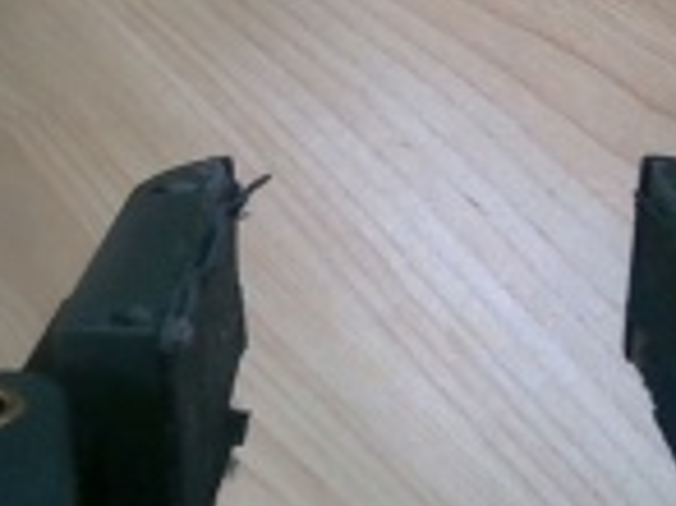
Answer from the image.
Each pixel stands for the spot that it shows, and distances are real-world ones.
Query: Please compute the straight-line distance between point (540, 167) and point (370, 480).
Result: The distance is about 8.0 centimeters.
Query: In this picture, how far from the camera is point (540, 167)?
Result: 22.8 centimeters.
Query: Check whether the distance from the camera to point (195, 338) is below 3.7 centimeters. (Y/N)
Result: N.
